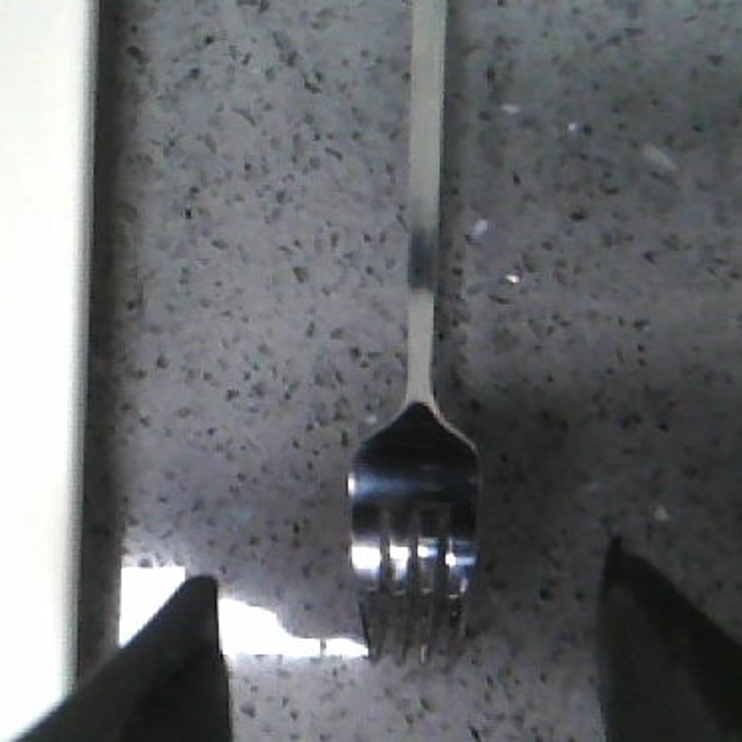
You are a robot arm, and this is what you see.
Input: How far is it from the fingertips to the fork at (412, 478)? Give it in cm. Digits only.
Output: 6.7
